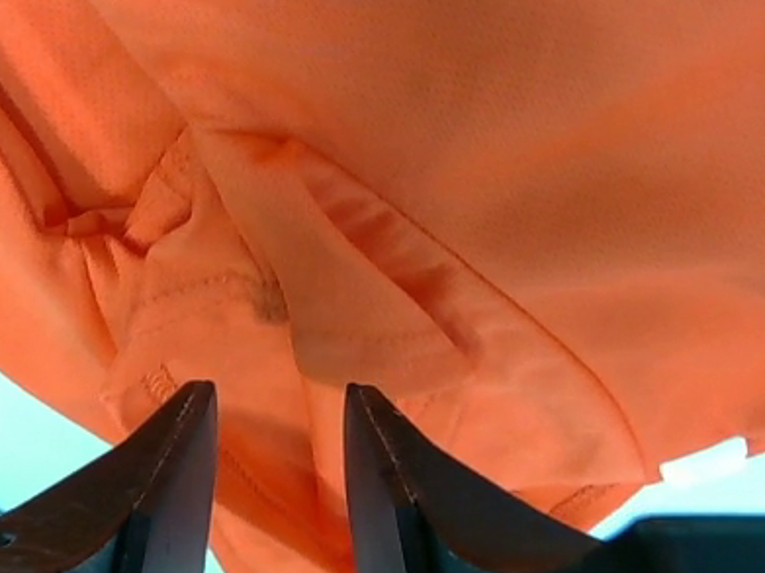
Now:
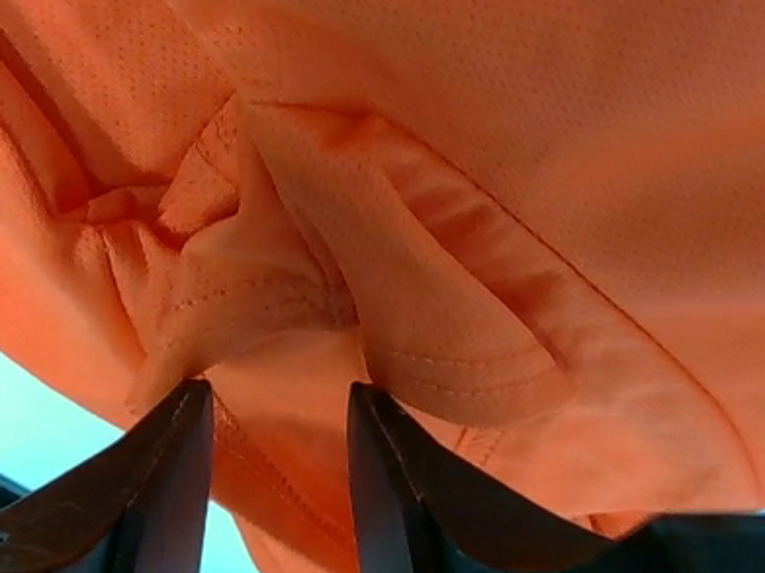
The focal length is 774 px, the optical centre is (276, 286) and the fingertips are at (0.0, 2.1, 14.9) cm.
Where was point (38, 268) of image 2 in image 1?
[27, 277]
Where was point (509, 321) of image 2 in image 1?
[411, 308]
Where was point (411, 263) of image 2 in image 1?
[330, 261]
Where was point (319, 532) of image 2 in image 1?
[272, 513]
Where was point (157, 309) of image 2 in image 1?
[127, 308]
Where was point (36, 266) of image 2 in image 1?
[26, 276]
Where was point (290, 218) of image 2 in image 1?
[234, 225]
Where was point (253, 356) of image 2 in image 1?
[207, 349]
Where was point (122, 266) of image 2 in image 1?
[97, 271]
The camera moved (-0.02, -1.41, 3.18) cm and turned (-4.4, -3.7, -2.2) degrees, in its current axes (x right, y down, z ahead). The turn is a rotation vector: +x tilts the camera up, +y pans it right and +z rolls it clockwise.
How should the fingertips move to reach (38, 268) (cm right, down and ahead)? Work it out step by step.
Same point in image 1: (27, 277)
Lens distortion: small
Without the rotation = (27, 277) rotated by (4.4, 3.7, 2.2) degrees = (82, 210)
Shift in y = 210 - 268 = -58 px
Pixels from centre = 210 - 286 = -76 px
Depth = (focal length * move down - pixels from centre * move ahead) / shift = (774 * (-1.41) - (-76) * 3.18) / (-58) = (-1091.34 - (-241.68)) / (-58) = -849.66 / (-58) = 14.6 cm
Right of the camera = (x - centre x) * depth / focal length = (38 - 276) * 14.6 / 774 = -4.5 cm
Down from the camera = (y - centre y) * depth / focal length = (268 - 286) * 14.6 / 774 = -0.3 cm
From the fingertips = (right, down, depth) - fingertips = (-4.5, -0.3, 14.6) - (0.0, 2.1, 14.9) = (-4.5, -2.4, -0.3) cm
Would the fingertips close on that exact spot? no
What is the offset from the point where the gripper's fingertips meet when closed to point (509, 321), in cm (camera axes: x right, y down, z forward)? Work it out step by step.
Same point in image 1: (411, 308)
Lens distortion: small
Without the rotation = (411, 308) rotated by (4.4, 3.7, 2.2) degrees = (463, 255)
Shift in y = 255 - 321 = -66 px
Pixels from centre = 255 - 286 = -31 px
Depth = (focal length * move down - pixels from centre * move ahead) / shift = (774 * (-1.41) - (-31) * 3.18) / (-66) = (-1091.34 - (-98.58)) / (-66) = -992.76 / (-66) = 15.0 cm
Right of the camera = (x - centre x) * depth / focal length = (509 - 276) * 15.0 / 774 = 4.5 cm
Down from the camera = (y - centre y) * depth / focal length = (321 - 286) * 15.0 / 774 = 0.7 cm
From the fingertips = (right, down, depth) - fingertips = (4.5, 0.7, 15.0) - (0.0, 2.1, 14.9) = (4.5, -1.4, 0.1) cm
Would the fingertips close on that exact spot? maybe
